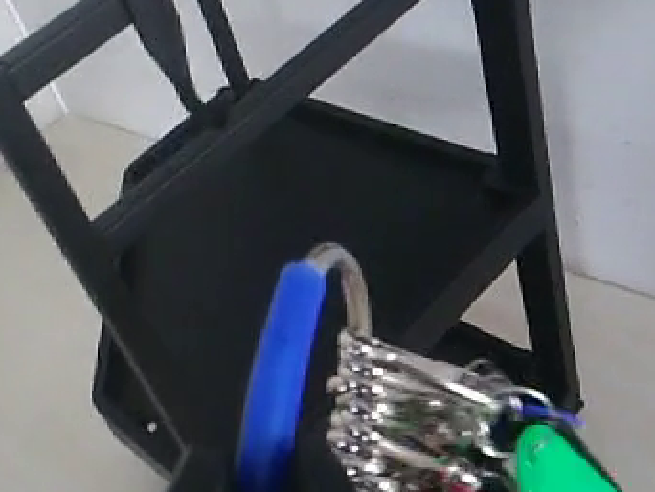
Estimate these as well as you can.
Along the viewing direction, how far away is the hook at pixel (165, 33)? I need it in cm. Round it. 27
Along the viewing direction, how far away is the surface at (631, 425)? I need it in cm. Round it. 57
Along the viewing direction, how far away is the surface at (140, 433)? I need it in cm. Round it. 42
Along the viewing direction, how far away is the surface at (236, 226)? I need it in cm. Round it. 51
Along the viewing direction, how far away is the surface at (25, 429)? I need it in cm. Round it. 70
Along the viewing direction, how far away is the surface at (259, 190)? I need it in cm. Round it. 52
